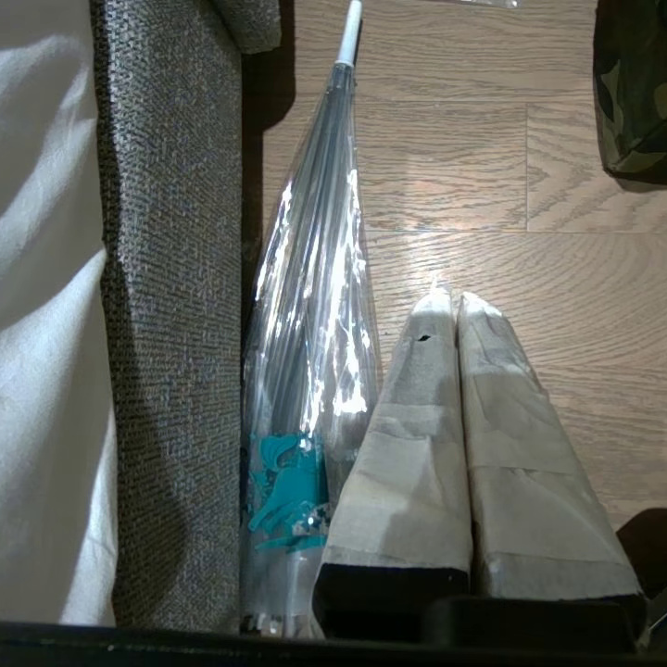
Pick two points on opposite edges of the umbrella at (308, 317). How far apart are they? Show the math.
Physical span ≈ 11.1 cm
Edges: (252, 317), (373, 319)
Span in the image = √((373 - 252)² + (319 - 317)²) = 121 px
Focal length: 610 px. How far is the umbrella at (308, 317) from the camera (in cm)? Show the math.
Depth = focal length · physical span / span in the image = 610 · 11.1 / 121 = 56.0 cm
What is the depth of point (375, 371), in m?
0.568
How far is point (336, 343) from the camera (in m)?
0.537
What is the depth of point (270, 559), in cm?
51.2
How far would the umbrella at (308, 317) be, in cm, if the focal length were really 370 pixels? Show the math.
Depth = focal length · physical span / span in the image = 370 · 11.1 / 121 = 33.9 cm
